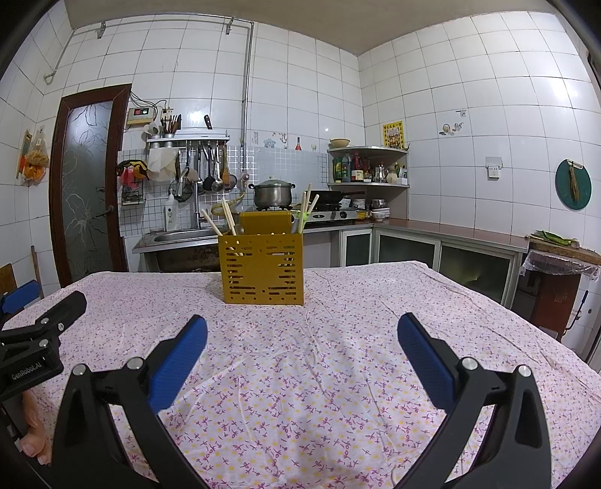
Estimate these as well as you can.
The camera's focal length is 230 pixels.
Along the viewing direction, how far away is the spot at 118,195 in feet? approximately 3.9 feet
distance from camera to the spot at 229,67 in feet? approximately 4.5 feet
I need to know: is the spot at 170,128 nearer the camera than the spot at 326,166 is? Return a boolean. true
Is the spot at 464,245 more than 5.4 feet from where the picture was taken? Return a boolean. false
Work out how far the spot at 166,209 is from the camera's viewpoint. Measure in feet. approximately 4.4 feet
